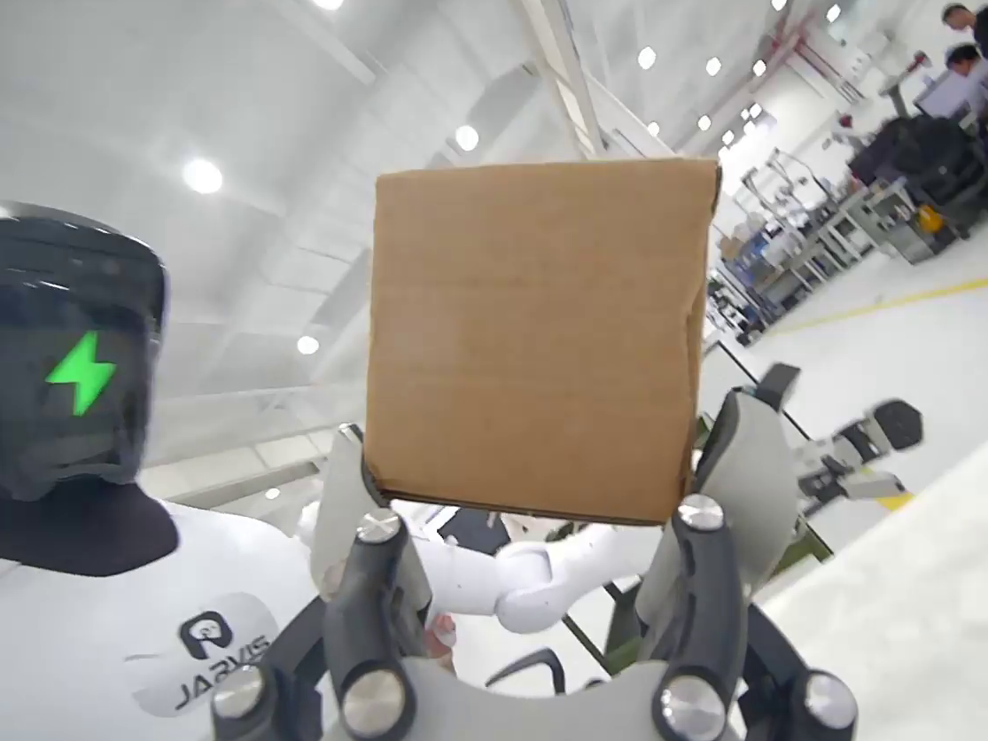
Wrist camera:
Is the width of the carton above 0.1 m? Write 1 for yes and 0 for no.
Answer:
0
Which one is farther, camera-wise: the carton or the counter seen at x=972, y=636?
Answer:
It would be the counter.
